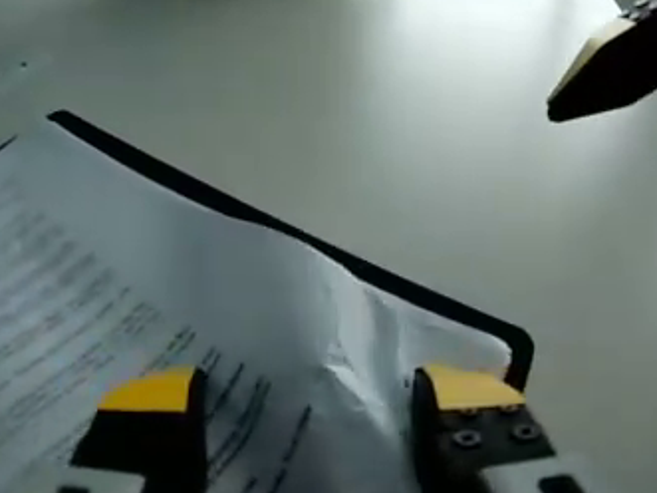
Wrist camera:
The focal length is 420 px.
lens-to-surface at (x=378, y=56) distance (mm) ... 311
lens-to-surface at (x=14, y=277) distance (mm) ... 143
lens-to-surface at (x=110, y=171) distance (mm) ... 197
